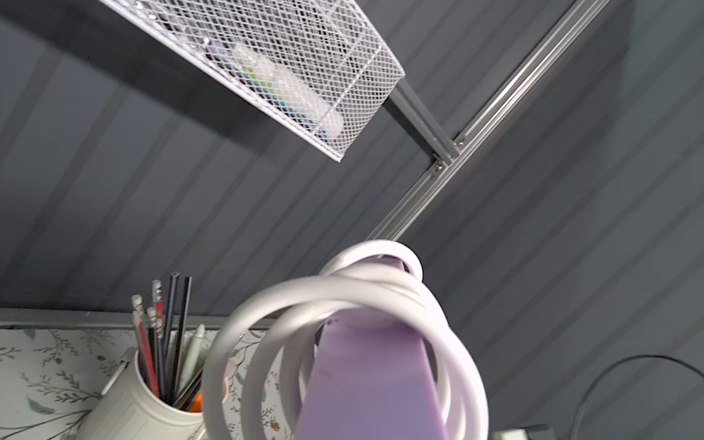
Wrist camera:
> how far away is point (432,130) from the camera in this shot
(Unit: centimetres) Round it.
It's about 67 centimeters away.
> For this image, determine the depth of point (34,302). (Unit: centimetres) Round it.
About 48 centimeters from the camera.
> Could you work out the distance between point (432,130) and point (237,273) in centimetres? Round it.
It comes to 39 centimeters.
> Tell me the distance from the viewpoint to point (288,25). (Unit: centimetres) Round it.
37 centimeters from the camera.
